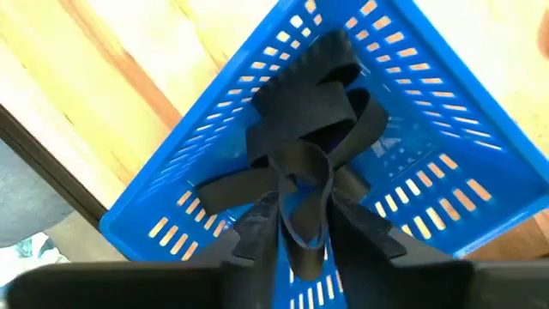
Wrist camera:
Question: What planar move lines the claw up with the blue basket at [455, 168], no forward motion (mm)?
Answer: 73 to the right / 4 up

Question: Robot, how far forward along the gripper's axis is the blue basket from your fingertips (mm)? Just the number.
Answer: 25

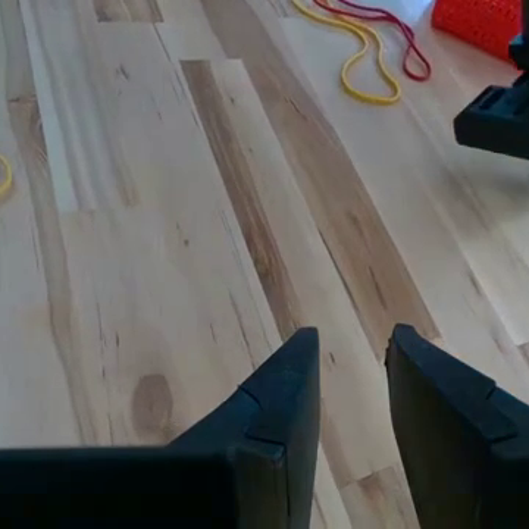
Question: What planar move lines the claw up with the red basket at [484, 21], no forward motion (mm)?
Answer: 136 to the right / 109 up

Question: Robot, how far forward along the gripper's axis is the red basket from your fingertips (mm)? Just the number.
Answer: 364

